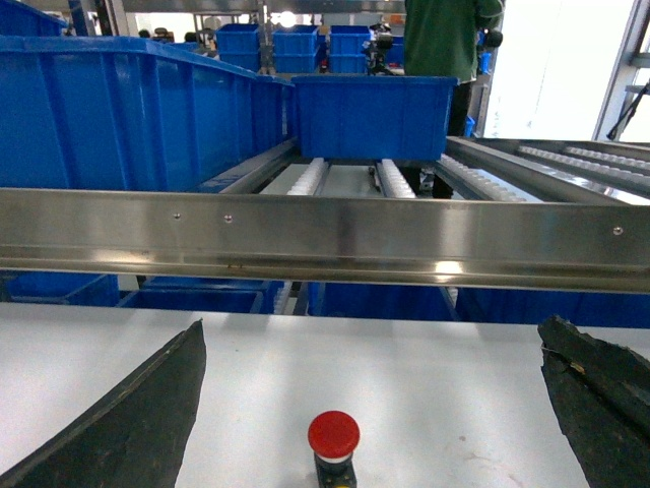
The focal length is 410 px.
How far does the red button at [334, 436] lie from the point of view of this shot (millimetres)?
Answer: 295
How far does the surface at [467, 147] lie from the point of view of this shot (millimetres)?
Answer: 1070
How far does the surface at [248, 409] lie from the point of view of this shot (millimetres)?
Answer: 403
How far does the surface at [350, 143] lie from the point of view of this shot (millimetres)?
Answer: 913
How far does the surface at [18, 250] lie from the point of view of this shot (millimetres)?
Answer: 465
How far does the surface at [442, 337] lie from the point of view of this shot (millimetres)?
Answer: 500
